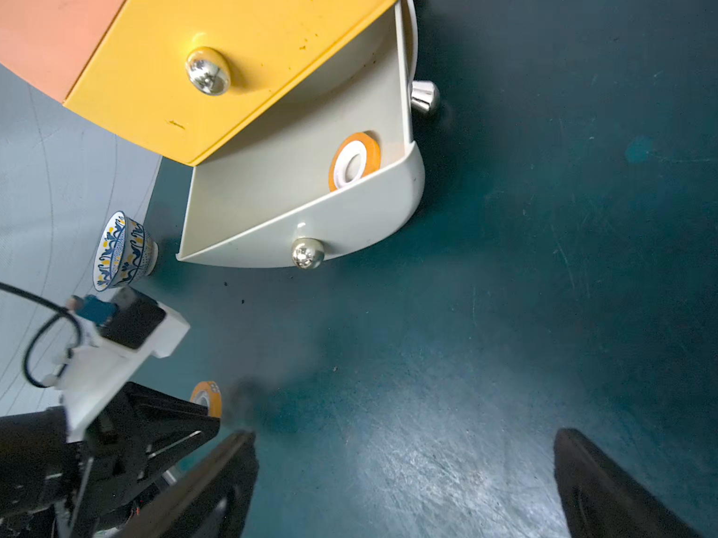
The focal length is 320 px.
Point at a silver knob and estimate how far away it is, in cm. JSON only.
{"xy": [205, 63], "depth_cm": 18.0}
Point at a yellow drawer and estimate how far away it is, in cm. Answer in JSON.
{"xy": [277, 38], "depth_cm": 18.1}
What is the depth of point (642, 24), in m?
0.192
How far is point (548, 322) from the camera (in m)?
0.186
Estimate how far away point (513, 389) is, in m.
0.189
